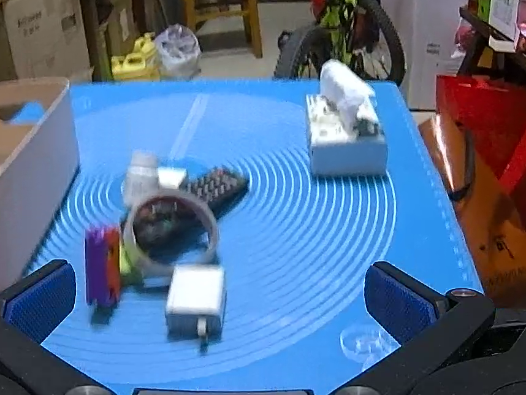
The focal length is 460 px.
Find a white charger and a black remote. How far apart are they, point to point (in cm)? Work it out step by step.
White charger: at (195, 297), depth: about 35.6 cm
Black remote: at (222, 187), depth: about 50.1 cm
Gap across the image: about 8.4 cm
Depth gap = 50.1 - 35.6 = 14.5 cm
Total distance = sqrt(gap across the image^2 + depth gap^2) = sqrt(8.4^2 + 14.5^2) = 16.8 cm
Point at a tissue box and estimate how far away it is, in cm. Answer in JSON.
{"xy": [338, 153], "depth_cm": 51.7}
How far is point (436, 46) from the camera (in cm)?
151.5
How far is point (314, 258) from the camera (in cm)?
42.0
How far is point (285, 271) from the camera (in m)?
0.408
